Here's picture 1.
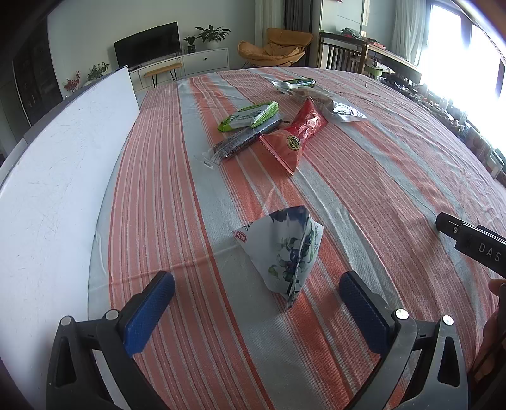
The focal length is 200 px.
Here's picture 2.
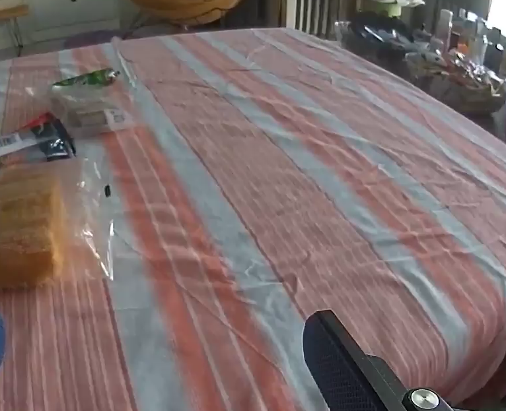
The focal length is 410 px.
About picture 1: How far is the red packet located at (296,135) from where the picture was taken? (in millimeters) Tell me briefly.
Approximately 162 mm.
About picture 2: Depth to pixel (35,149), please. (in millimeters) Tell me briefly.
Maybe 328 mm.
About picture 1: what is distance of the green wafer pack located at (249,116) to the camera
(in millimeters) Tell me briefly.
185 mm from the camera.
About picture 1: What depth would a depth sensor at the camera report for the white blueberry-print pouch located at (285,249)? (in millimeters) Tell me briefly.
Roughly 88 mm from the viewpoint.
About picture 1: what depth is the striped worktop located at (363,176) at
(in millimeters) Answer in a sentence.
The depth is 167 mm.
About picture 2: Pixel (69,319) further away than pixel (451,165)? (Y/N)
N
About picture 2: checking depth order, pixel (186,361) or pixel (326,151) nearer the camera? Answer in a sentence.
Pixel (186,361) is nearer.
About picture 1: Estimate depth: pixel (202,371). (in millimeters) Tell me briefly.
80 mm.
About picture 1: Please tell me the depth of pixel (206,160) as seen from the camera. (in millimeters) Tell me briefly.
Estimated at 179 mm.
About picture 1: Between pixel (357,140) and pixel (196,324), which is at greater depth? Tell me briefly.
Looks like pixel (357,140).
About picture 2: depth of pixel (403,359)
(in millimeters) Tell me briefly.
Roughly 227 mm from the viewpoint.
